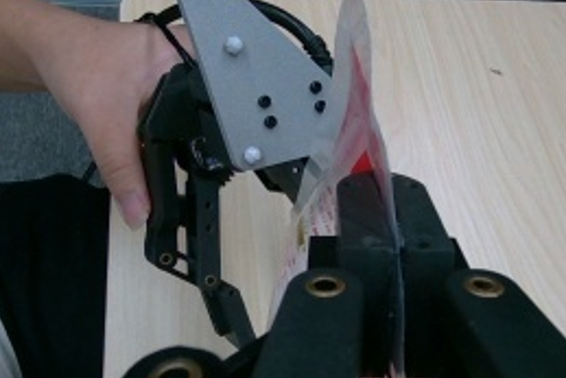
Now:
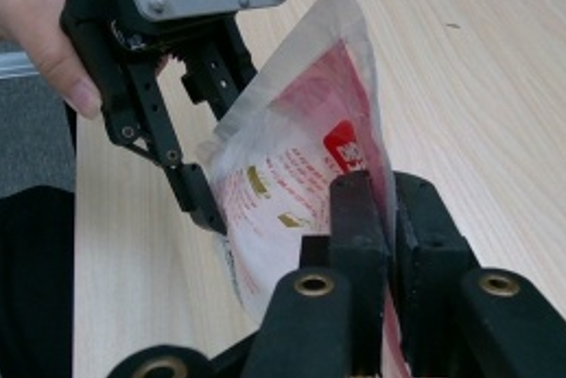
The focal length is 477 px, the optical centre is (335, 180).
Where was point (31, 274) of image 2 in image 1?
[55, 277]
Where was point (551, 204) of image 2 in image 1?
[563, 284]
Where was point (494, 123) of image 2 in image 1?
[522, 190]
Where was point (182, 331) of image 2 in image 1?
hidden
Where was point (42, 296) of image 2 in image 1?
[65, 301]
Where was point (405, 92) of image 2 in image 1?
[441, 144]
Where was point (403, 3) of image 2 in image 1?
[450, 38]
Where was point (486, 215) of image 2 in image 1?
hidden
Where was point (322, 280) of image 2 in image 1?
on the gripper
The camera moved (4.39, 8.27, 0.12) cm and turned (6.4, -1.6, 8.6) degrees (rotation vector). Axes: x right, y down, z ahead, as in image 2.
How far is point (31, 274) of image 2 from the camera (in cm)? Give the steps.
In image 1: (55, 277)
Lens distortion: small
Corrected for the turn = (55, 277) rotated by (-6.4, 1.6, -8.6) degrees = (85, 373)
Disparity in y = 373 - 274 = 99 px
Pixels from centre = 373 - 180 = 193 px
Depth = (focal length * move down - pixels from centre * move ahead) / disparity = (477 * 8.27 - 193 * 0.12) / 99 = (3944.79 - 23.16) / 99 = 3921.63 / 99 = 39.6 cm
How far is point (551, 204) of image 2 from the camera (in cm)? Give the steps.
In image 1: (563, 284)
Lens distortion: small
Corrected for the turn = (563, 284) rotated by (-6.4, 1.6, -8.6) degrees = (604, 305)
Disparity in y = 305 - 204 = 101 px
Pixels from centre = 305 - 180 = 125 px
Depth = (focal length * move down - pixels from centre * move ahead) / disparity = (477 * 8.27 - 125 * 0.12) / 101 = (3944.79 - 15) / 101 = 3929.79 / 101 = 38.9 cm
